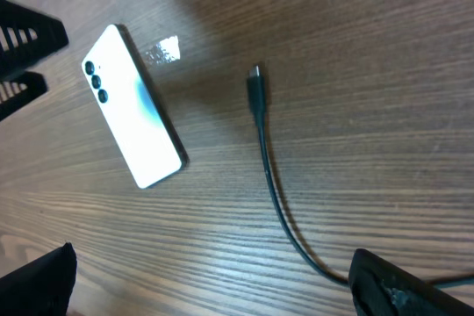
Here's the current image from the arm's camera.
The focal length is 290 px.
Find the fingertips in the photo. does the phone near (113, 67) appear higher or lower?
In the photo, the phone near (113, 67) appears higher than the fingertips.
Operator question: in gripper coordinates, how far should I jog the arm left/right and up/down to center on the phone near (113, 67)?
You'd move 0.098m left and 0.037m up.
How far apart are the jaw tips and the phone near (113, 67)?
0.237m, roughly.
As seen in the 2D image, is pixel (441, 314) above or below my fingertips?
Pixel (441, 314) appears below the fingertips in the 2D image.
